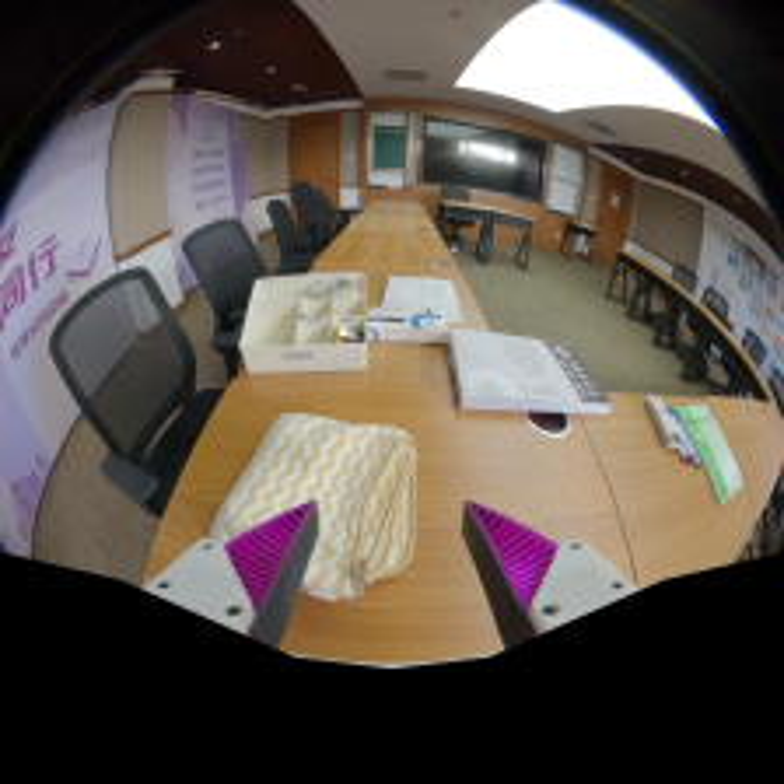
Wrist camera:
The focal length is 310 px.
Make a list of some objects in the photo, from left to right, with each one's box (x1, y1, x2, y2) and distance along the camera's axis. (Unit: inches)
1. black office chair: [182, 220, 308, 378], 41.9 in
2. yellow and white cloth: [210, 413, 416, 598], 12.1 in
3. white organizer box: [238, 273, 368, 374], 20.8 in
4. black office chair: [266, 200, 318, 273], 68.1 in
5. wooden door: [290, 112, 340, 206], 146.1 in
6. black office chair: [290, 182, 336, 248], 82.8 in
7. black office chair: [315, 189, 360, 234], 100.6 in
8. white paper: [382, 276, 462, 326], 30.0 in
9. large black screen: [420, 119, 546, 203], 154.9 in
10. black office chair: [441, 186, 476, 248], 146.0 in
11. white book: [452, 329, 612, 413], 19.0 in
12. wooden door: [592, 161, 634, 266], 169.9 in

